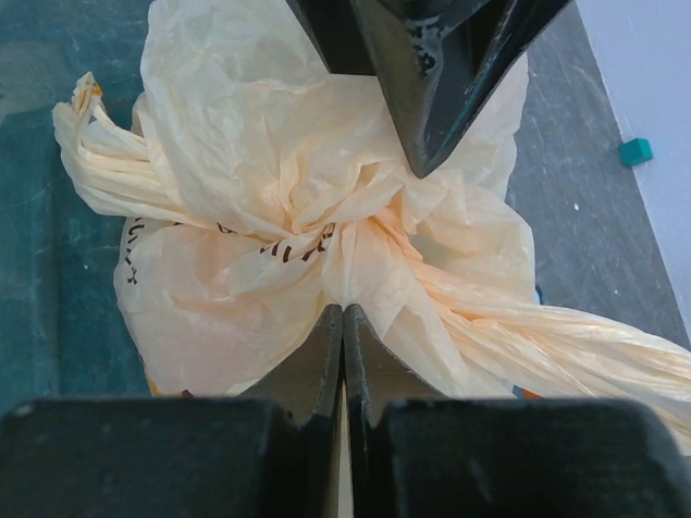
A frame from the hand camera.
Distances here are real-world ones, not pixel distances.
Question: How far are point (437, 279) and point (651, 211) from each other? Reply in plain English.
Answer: ~21.3 in

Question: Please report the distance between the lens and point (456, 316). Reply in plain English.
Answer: Maybe 6.3 in.

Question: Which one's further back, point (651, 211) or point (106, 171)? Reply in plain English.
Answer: It's point (651, 211).

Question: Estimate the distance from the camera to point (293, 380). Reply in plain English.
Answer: Close to 3.4 in.

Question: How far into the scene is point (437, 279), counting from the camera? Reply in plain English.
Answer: Somewhere near 6.4 in.

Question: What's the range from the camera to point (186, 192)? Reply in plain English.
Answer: Somewhere near 6.9 in.

